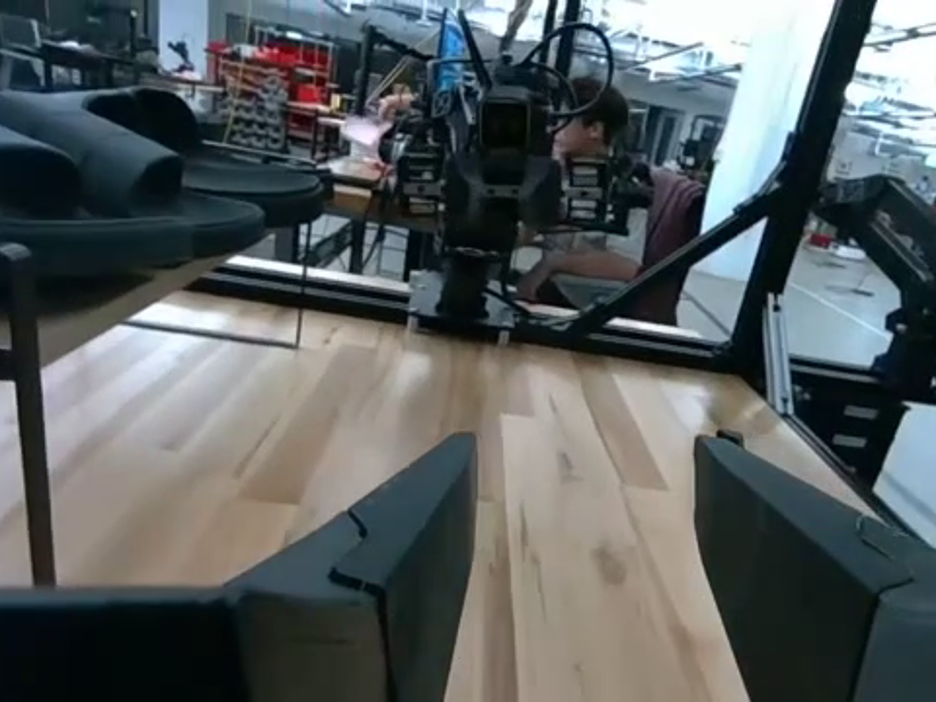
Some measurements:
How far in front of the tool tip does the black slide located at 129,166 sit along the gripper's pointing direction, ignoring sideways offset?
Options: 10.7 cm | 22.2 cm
22.2 cm
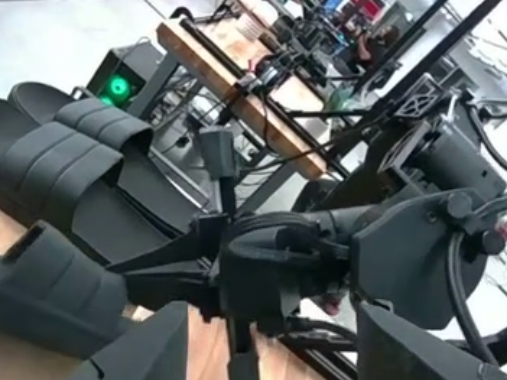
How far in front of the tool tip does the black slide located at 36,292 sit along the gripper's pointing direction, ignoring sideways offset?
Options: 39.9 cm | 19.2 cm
19.2 cm
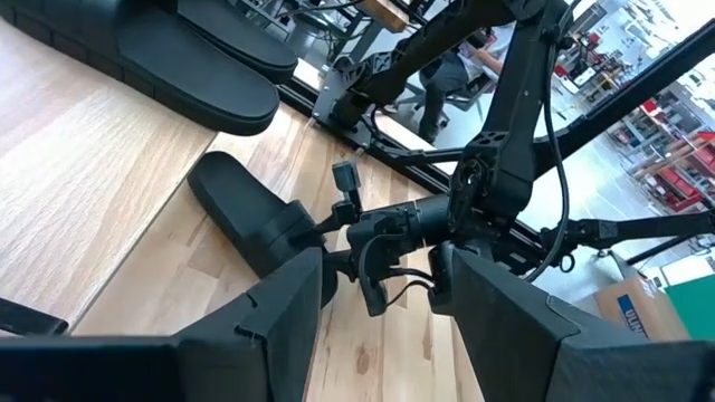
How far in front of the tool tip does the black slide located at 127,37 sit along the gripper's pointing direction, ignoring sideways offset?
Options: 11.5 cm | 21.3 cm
21.3 cm
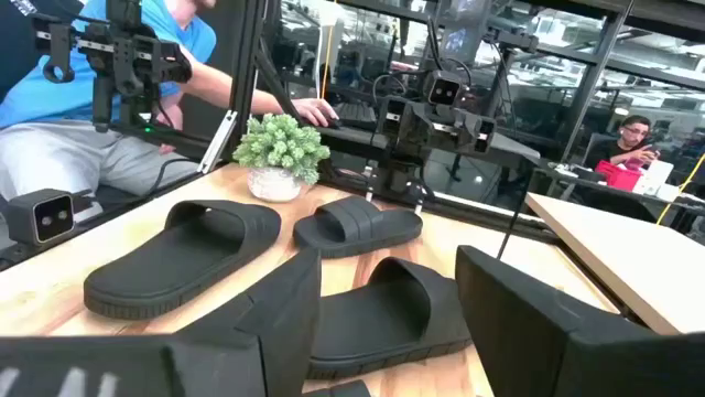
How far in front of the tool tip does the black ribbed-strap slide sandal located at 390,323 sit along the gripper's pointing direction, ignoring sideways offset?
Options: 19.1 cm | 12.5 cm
19.1 cm
